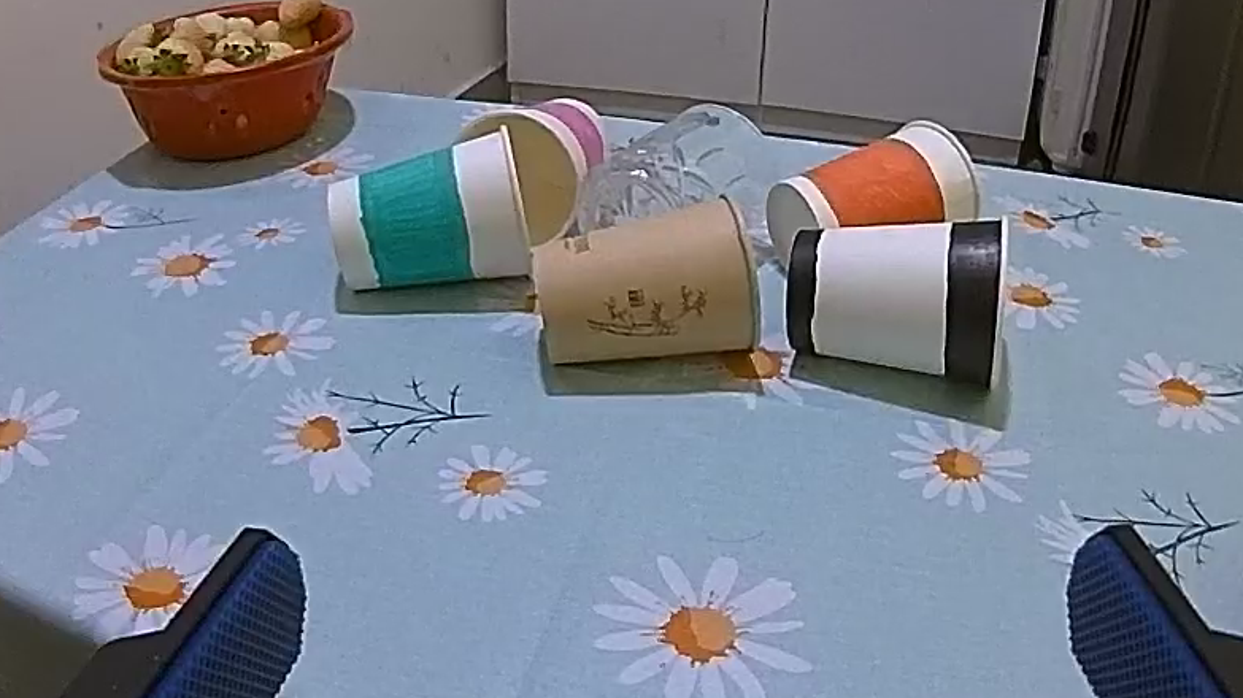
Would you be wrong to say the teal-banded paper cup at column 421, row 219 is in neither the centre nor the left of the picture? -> yes
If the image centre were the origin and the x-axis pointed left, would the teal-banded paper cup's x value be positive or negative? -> positive
